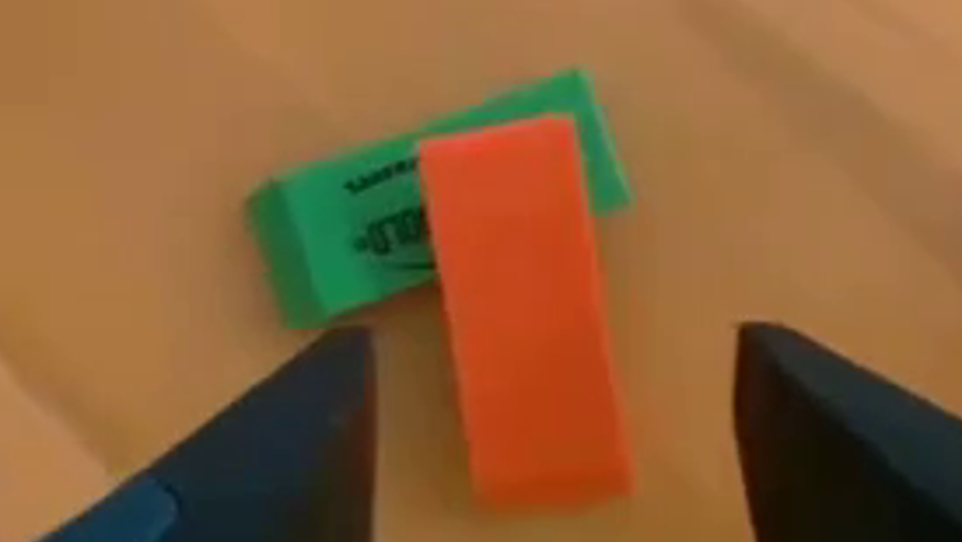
Which way should the wrist shift in the image, right or left, to go from hovering above the green eraser near (337, 211) to hovering above the orange-red eraser near (505, 190)?
Answer: right
To decrease the gap between the orange-red eraser near (505, 190) and the green eraser near (337, 211) by moving only the orange-red eraser near (505, 190), do I sweep it right or left in the image?
Answer: left
